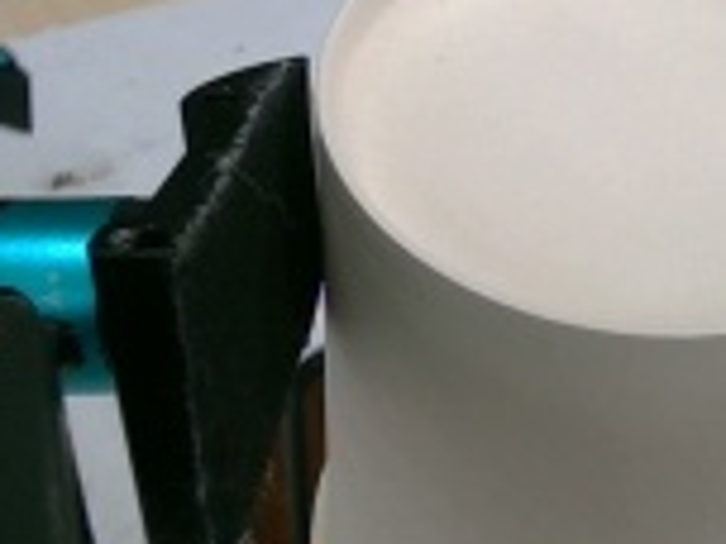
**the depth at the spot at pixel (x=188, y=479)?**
Roughly 8.2 centimetres

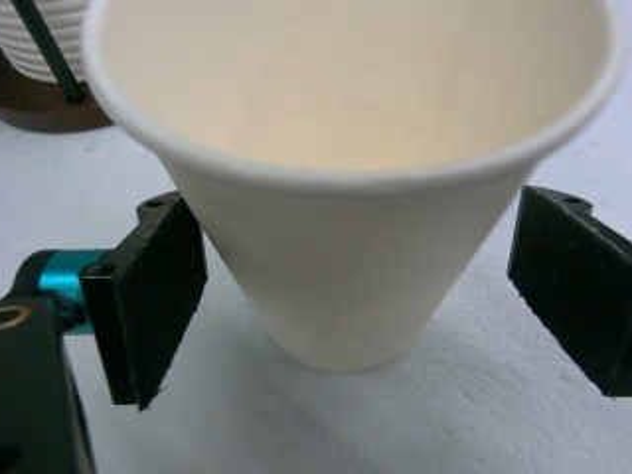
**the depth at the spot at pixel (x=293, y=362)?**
Roughly 12.2 centimetres

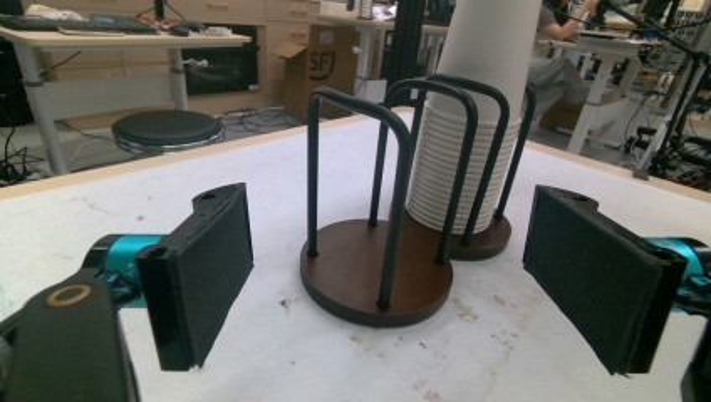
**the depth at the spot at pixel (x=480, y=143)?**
Roughly 26.1 centimetres

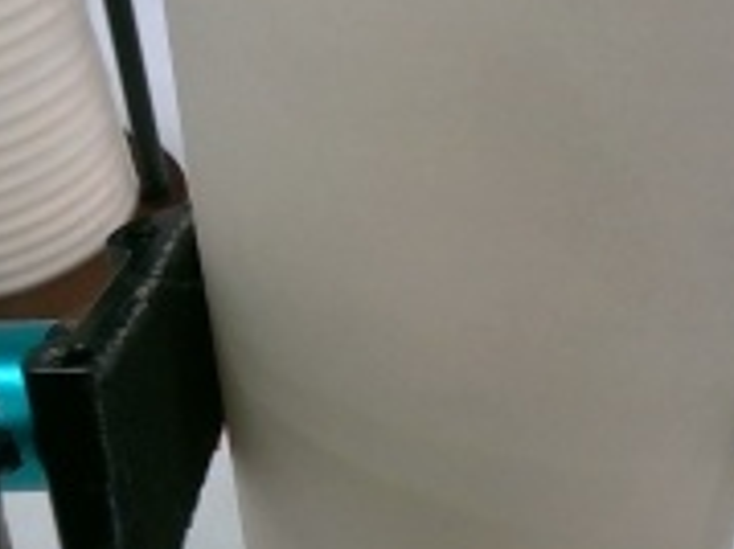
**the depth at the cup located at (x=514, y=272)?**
Roughly 6.8 centimetres

